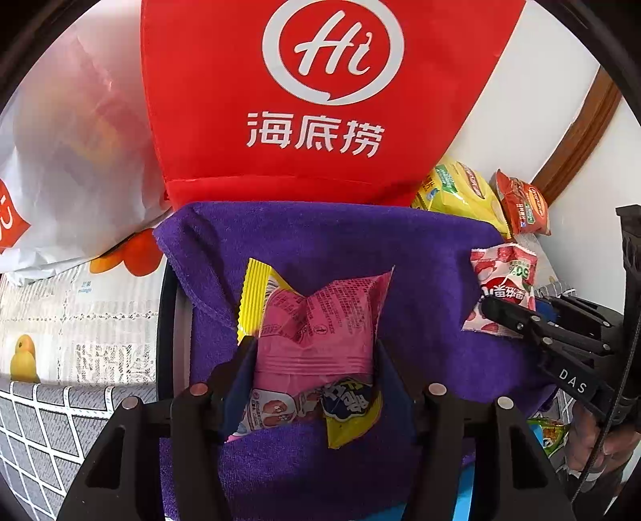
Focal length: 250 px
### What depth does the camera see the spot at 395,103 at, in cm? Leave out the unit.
13

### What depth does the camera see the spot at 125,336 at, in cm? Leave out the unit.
13

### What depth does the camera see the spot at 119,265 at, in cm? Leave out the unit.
16

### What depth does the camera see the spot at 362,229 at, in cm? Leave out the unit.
20

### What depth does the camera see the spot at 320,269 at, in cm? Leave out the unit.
19

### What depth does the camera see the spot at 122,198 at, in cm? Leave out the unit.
14

